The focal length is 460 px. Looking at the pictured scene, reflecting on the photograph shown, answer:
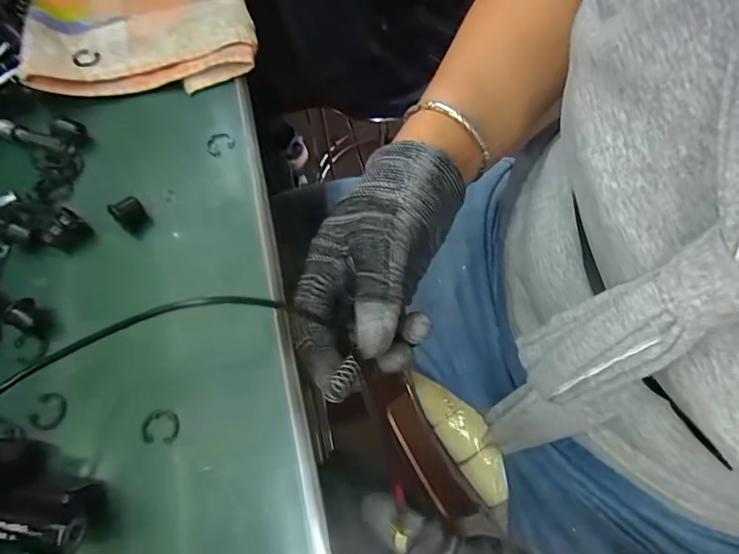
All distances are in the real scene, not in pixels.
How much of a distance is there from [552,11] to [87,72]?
0.324 m

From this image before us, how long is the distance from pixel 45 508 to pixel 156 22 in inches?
12.91

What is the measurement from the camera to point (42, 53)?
0.322 meters

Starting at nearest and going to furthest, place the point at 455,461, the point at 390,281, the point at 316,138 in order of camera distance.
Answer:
the point at 390,281 → the point at 455,461 → the point at 316,138

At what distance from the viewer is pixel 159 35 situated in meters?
0.342

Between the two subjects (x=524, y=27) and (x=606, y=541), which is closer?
(x=524, y=27)

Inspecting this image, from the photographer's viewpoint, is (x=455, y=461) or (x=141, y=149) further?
(x=455, y=461)

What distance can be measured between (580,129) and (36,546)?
281 millimetres

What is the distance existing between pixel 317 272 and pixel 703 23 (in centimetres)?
19.1

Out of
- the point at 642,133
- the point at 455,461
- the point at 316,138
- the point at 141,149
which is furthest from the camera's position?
the point at 316,138

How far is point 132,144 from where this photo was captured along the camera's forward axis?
319mm

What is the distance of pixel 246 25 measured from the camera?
1.119 feet

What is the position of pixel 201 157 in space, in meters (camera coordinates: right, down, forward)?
(-0.114, -0.081, 0.313)

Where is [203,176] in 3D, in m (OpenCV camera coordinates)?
(-0.110, -0.067, 0.306)

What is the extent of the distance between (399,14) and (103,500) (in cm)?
54.0

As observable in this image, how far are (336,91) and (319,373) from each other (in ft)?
1.534

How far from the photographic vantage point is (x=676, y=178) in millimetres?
150

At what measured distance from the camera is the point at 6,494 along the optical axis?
209mm

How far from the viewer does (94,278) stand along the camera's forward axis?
0.967ft

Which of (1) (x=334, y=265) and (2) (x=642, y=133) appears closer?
(2) (x=642, y=133)

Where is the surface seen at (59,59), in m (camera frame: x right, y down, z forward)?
(-0.222, -0.155, 0.329)

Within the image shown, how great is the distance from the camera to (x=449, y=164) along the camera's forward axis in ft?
0.887

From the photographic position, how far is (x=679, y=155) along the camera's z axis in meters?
0.146
